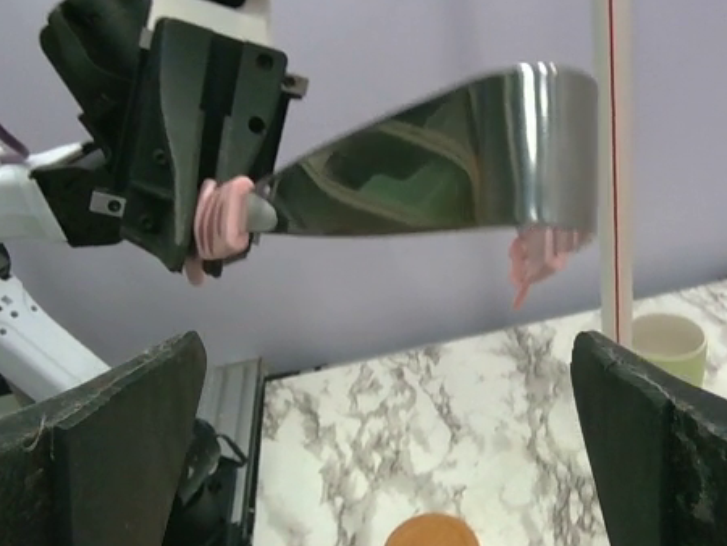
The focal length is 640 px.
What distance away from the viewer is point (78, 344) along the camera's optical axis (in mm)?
590

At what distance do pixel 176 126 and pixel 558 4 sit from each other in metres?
0.582

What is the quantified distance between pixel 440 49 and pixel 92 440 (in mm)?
688

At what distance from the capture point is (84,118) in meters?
0.380

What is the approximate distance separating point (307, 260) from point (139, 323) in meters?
0.247

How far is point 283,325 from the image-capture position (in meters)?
0.893

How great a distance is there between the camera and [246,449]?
75.6cm

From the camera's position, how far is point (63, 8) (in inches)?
13.50

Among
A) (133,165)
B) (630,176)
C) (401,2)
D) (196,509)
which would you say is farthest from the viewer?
(401,2)

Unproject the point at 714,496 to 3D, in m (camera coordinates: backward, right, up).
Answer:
(-0.080, 0.046, -0.029)

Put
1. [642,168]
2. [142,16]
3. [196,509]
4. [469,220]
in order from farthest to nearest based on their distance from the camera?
[642,168] > [196,509] > [142,16] > [469,220]

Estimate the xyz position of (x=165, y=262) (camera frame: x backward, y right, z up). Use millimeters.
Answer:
(-243, -74, 4)

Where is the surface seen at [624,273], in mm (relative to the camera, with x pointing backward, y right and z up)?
(-481, 204, -1)

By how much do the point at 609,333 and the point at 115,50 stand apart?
1.361 feet

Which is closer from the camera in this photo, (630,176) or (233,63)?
(233,63)

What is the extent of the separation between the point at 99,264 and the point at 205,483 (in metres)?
0.343

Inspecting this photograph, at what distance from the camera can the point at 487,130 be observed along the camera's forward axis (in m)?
0.077

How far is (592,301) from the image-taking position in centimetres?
89.4

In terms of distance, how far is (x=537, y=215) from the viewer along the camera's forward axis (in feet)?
0.241

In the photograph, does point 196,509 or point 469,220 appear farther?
point 196,509

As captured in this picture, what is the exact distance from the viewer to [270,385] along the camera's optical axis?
0.863 meters

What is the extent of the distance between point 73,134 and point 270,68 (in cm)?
53.7

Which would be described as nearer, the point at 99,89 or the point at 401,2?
the point at 99,89
